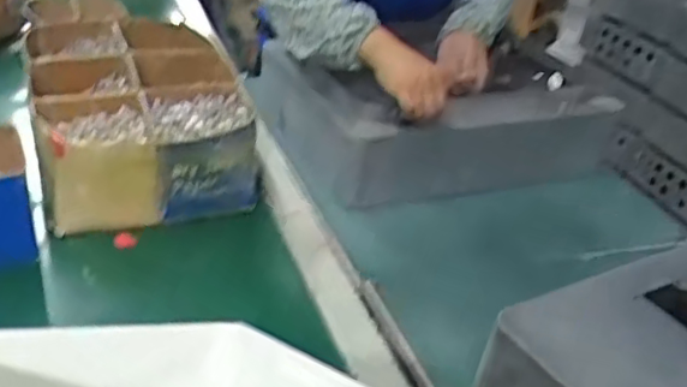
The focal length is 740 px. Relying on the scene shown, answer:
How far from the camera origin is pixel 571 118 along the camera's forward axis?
1.092 meters

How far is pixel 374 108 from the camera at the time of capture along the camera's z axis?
0.997 metres

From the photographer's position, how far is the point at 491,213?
1.055m

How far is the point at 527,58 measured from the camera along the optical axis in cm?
144.6

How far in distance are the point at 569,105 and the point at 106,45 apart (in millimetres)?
680

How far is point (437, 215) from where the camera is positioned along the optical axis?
1.047 meters

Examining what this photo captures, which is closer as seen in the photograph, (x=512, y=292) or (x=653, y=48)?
(x=512, y=292)

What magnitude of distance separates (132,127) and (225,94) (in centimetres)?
14.0

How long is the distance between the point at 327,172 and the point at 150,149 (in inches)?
11.85

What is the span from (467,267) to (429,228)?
7.7 centimetres

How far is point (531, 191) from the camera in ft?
3.496

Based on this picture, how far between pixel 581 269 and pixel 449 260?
0.172m

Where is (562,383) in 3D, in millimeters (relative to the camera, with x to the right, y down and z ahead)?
(170, 148, 589)

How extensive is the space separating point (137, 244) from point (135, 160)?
11.7cm

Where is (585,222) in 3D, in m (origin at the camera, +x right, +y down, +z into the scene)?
(0.341, 0.042, 1.083)

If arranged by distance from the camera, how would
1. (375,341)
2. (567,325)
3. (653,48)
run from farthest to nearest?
(653,48)
(375,341)
(567,325)

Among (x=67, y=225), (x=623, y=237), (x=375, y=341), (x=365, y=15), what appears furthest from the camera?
(x=623, y=237)

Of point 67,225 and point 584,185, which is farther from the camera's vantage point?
point 584,185

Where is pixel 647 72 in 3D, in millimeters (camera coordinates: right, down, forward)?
(842, -333, 2157)

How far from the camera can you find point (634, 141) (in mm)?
2281

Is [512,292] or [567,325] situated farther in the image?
[512,292]

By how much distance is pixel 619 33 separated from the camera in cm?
223.8

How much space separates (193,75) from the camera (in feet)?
3.574
